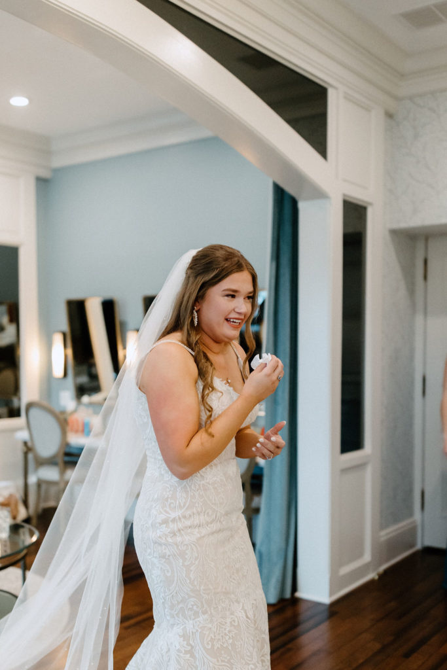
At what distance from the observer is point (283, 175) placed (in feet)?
11.4

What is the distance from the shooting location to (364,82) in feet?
13.3

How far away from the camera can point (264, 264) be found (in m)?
4.92

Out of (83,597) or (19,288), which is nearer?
(83,597)

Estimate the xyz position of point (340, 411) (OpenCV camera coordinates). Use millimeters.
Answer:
(677, 444, 3867)

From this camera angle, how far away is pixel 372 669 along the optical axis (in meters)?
2.92

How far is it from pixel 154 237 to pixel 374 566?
9.99ft

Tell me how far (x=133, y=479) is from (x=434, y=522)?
10.8ft

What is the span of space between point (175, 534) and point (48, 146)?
16.7 ft

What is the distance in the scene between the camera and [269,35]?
3205 mm

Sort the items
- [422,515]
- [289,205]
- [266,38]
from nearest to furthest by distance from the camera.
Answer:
[266,38] < [289,205] < [422,515]

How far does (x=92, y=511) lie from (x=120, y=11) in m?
1.71

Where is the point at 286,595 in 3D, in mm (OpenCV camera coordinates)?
(352, 1460, 3750)

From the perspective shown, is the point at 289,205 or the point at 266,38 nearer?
the point at 266,38

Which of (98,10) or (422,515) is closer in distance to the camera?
(98,10)

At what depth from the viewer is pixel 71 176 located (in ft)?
20.1

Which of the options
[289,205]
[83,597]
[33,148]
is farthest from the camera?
[33,148]

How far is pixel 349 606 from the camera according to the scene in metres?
3.66

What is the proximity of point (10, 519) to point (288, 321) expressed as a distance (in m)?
1.96

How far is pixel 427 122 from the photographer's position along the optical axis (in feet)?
14.0

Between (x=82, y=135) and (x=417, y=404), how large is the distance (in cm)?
363

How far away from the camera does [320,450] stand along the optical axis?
375 cm

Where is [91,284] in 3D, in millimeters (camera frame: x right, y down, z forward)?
(-1177, -454, 5992)
